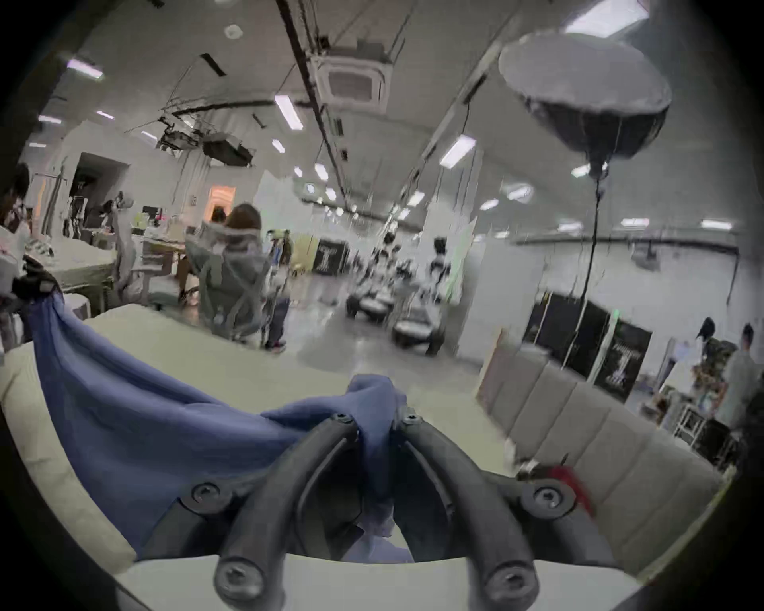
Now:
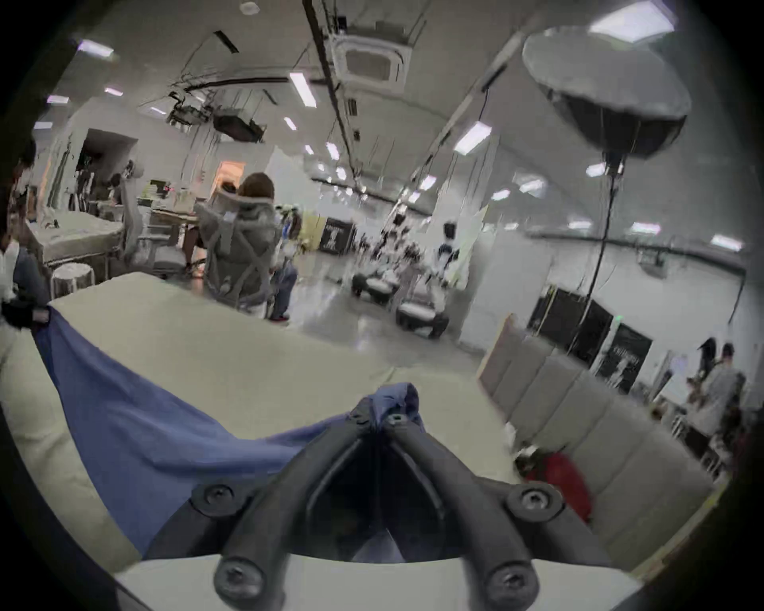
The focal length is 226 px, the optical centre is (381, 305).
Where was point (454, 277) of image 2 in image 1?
[448, 291]
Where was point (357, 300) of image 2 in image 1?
[353, 321]
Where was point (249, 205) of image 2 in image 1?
[236, 237]
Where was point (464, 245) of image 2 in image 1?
[456, 258]
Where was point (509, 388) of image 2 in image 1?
[506, 404]
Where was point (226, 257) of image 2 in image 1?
[218, 288]
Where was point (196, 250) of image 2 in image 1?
[190, 277]
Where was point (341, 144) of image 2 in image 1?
[329, 165]
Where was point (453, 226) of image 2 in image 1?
[443, 240]
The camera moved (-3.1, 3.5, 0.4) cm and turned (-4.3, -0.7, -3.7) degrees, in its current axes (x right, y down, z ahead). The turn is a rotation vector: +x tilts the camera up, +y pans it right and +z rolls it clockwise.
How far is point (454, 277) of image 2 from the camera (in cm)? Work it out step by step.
In image 1: (448, 291)
Lens distortion: small
Without the rotation = (448, 291) rotated by (4.3, 0.7, 3.7) degrees = (453, 278)
Disparity in x = 453 - 454 = -1 px, too small to triangulate
Depth by eye ~ 333.2 cm
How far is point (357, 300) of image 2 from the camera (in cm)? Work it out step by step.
In image 1: (353, 321)
Lens distortion: small
Without the rotation = (353, 321) rotated by (4.3, 0.7, 3.7) degrees = (355, 302)
Disparity in x = 355 - 357 = -2 px, too small to triangulate
Depth by eye ~ 364.0 cm
